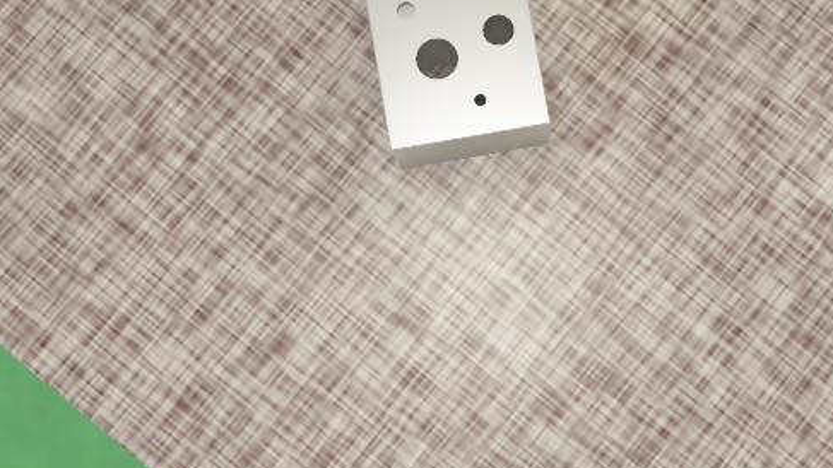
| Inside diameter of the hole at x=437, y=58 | 0.014m |
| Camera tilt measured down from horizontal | 82 deg |
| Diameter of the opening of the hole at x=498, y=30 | 0.010m |
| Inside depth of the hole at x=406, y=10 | 0.004m |
